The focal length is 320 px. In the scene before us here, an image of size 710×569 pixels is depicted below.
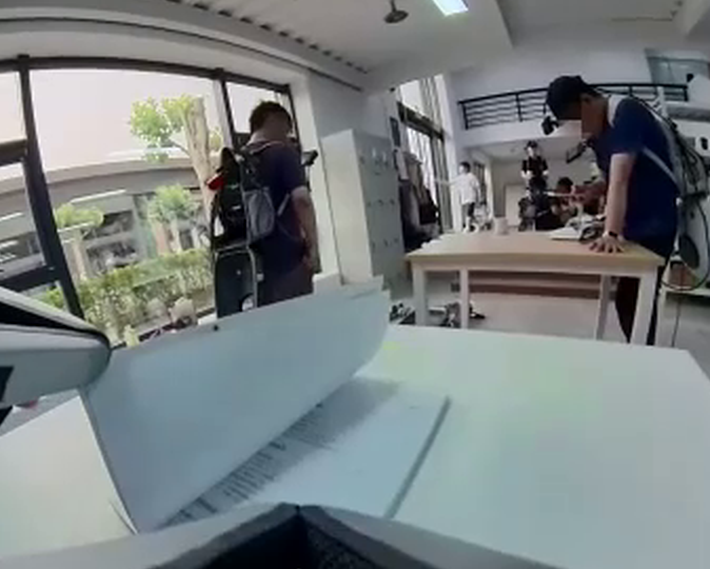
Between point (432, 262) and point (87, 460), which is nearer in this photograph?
point (87, 460)

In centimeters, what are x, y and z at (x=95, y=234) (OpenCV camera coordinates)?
(-177.5, -42.5, 180.5)

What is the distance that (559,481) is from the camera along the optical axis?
184mm

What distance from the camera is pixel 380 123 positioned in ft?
15.193

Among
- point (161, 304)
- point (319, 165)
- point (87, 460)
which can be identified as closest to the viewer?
point (87, 460)

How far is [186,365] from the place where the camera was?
174 mm

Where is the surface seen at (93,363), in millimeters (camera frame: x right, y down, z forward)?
(-132, 36, 125)

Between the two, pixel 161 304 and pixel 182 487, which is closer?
pixel 182 487

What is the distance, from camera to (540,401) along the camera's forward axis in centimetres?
28.3

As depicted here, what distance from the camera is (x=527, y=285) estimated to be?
3.428 meters

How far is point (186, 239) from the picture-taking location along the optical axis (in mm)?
2469

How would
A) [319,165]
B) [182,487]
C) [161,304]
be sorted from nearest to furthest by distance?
[182,487] → [161,304] → [319,165]

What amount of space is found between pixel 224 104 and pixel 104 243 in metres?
1.682

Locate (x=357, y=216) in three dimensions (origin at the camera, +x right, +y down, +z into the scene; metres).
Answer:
(0.029, -0.719, 3.379)

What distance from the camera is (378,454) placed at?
226mm

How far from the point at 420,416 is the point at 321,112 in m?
3.807

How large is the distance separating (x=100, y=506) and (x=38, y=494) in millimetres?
90

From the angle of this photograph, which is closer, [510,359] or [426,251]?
[510,359]

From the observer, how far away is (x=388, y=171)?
382.6 cm

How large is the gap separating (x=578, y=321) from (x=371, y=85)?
12.259ft

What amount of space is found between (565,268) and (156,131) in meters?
2.843

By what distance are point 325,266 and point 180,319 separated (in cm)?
193.8

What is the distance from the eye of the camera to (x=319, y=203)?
11.751ft
